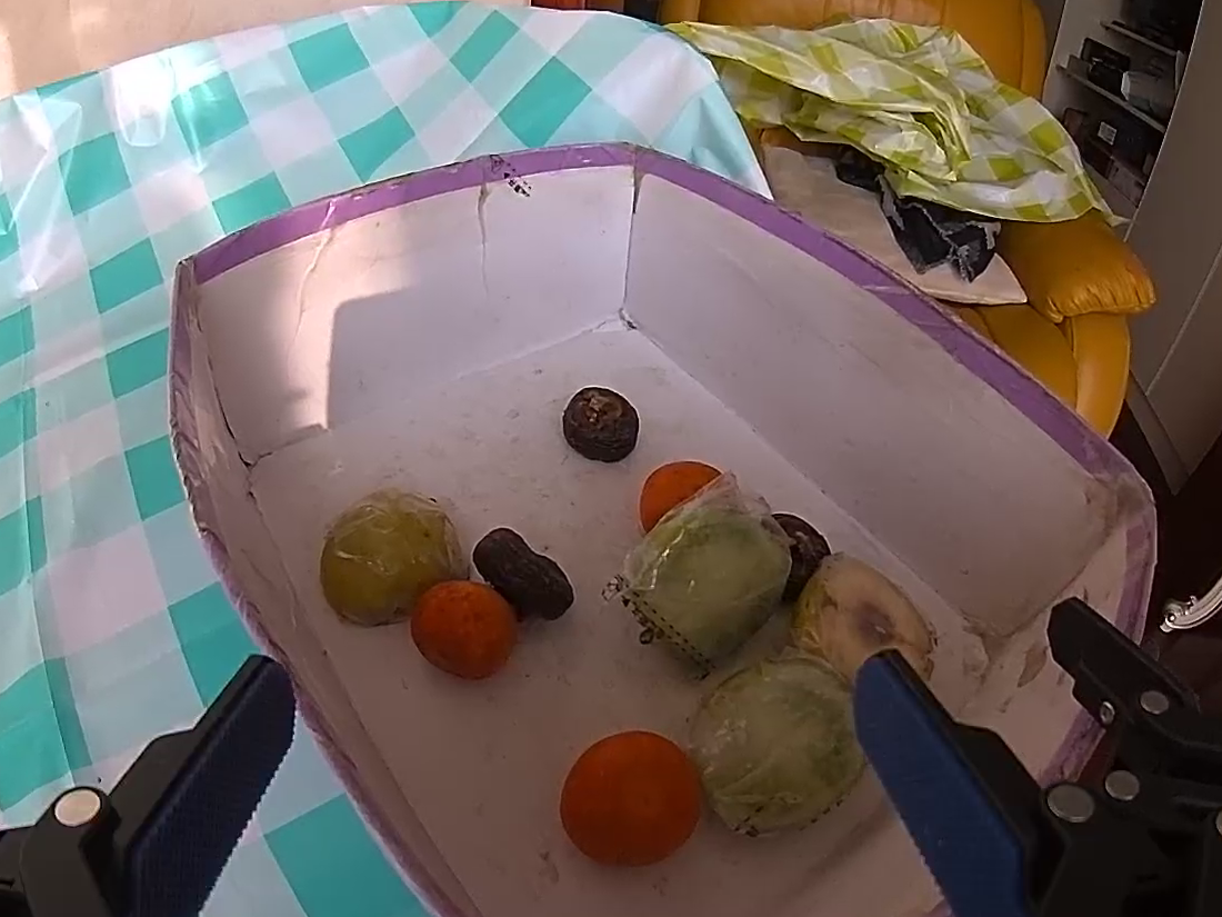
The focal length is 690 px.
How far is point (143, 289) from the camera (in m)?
0.421
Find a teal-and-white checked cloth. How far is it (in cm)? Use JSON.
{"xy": [8, 569], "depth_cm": 25.6}
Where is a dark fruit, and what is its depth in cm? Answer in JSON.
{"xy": [520, 574], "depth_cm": 24.9}
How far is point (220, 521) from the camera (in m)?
0.171
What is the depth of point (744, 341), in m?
0.338
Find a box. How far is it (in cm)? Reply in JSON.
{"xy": [402, 332], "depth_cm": 33.3}
